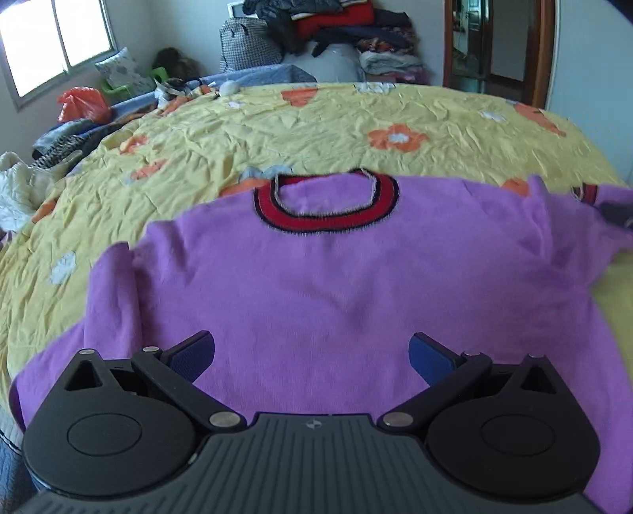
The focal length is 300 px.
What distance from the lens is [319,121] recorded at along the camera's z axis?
49.4cm

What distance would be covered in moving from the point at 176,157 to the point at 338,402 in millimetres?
481

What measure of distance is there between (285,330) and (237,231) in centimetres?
13.4

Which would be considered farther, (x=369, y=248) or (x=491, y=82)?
(x=491, y=82)

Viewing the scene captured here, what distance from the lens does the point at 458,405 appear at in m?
0.061

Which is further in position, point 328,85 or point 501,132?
point 328,85

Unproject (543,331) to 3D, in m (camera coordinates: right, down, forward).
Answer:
(0.189, 0.055, 0.182)

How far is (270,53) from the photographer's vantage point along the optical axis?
1569mm

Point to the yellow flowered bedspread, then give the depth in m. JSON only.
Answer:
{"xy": [316, 126], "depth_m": 0.480}

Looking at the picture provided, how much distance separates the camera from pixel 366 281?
0.802 ft

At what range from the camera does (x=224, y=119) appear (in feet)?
1.878

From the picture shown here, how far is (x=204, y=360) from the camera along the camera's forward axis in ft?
0.395

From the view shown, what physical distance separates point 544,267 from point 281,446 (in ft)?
0.914

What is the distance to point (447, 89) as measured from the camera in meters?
0.583

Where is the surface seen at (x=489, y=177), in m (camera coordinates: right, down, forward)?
(0.237, -0.116, 0.332)

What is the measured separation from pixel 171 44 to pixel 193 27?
12.67 inches

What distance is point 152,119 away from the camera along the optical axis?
67.2cm

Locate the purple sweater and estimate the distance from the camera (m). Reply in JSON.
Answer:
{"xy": [316, 285], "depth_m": 0.249}
